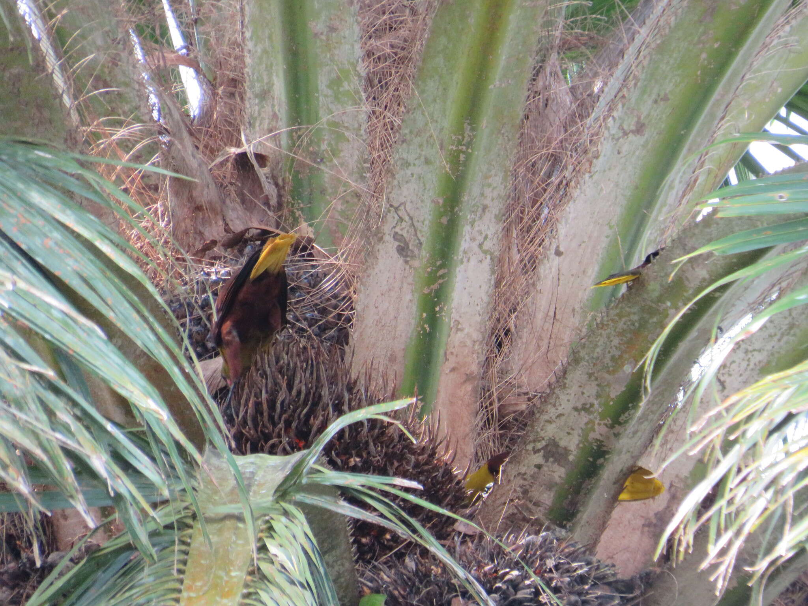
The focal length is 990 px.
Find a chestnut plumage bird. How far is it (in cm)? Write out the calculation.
Location: (252, 306)
Endpoints: (225, 377), (281, 233)
Span in pixels = √((281 - 225)² + (377 - 233)²) = 155 px
Real span ≈ 31.0 cm
Distance = focal length · real span / span in pixels = 990 · 31.0 / 155 = 198.0 cm
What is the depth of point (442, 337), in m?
2.188
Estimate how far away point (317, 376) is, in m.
1.923
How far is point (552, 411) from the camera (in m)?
1.918
